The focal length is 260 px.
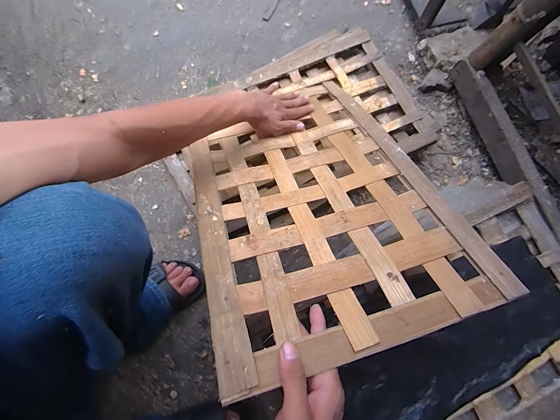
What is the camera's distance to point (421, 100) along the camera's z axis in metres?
0.691

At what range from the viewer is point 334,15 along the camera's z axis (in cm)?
73.3

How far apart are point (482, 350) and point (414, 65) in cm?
67.9

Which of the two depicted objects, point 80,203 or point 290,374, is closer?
point 80,203

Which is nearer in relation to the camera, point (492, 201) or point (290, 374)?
point (290, 374)

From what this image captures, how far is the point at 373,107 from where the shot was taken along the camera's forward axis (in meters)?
0.629

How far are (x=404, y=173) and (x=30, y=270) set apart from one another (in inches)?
17.91

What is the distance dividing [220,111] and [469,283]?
1.297 ft

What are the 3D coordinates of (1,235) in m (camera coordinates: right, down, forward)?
(-0.157, 0.014, 0.145)

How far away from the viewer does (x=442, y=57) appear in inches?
26.10

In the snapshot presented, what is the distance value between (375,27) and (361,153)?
0.498 m

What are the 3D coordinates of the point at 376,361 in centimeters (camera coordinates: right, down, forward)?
(15.8, 24.7, 44.1)

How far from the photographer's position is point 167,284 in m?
0.523

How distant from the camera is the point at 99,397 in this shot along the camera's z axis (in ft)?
1.624

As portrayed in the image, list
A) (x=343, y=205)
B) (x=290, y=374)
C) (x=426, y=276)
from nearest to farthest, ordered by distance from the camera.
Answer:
(x=290, y=374)
(x=343, y=205)
(x=426, y=276)

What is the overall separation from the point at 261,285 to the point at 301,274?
0.167 ft

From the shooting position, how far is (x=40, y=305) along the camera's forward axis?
14.4cm

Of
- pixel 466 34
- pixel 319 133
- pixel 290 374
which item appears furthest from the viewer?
pixel 466 34

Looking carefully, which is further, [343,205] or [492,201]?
[492,201]

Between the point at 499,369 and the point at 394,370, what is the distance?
6.68 inches

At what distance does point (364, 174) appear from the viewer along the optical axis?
0.441 m

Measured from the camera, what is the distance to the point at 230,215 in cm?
39.4

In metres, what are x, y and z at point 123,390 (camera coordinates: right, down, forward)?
(-0.302, 0.346, 0.507)
